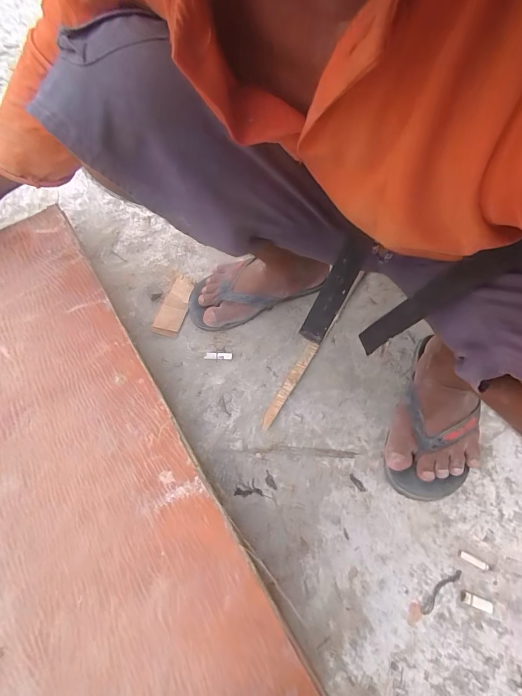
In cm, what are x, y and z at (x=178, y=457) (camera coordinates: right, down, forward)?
(-8.8, 11.5, 40.5)

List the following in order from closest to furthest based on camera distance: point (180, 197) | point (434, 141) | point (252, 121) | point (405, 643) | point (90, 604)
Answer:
point (434, 141), point (252, 121), point (180, 197), point (90, 604), point (405, 643)

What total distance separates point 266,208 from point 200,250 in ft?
1.219

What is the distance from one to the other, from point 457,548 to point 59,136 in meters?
0.546

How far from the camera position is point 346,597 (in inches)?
16.62

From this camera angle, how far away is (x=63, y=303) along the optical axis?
496 millimetres

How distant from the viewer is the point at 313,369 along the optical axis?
0.555 meters

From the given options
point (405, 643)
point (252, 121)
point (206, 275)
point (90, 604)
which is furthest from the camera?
point (206, 275)

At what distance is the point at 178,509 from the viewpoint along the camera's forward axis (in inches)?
15.12

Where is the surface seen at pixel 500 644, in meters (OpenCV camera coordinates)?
(0.245, 0.303, 0.402)

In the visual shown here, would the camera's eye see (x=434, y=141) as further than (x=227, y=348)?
No

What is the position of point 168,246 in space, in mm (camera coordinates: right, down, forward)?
(-165, -183, 668)

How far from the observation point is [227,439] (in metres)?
0.500

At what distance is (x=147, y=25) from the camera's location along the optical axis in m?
0.232

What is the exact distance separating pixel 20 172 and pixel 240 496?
0.471m

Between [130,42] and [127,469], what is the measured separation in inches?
14.47

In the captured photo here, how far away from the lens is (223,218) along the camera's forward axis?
0.988 feet

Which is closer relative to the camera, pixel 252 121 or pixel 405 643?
pixel 252 121

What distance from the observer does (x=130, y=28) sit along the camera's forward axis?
22.9 cm

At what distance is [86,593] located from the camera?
35.7 centimetres

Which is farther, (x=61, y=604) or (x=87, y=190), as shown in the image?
(x=87, y=190)

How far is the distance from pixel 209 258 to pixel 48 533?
454mm

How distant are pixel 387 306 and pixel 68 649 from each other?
58.5cm
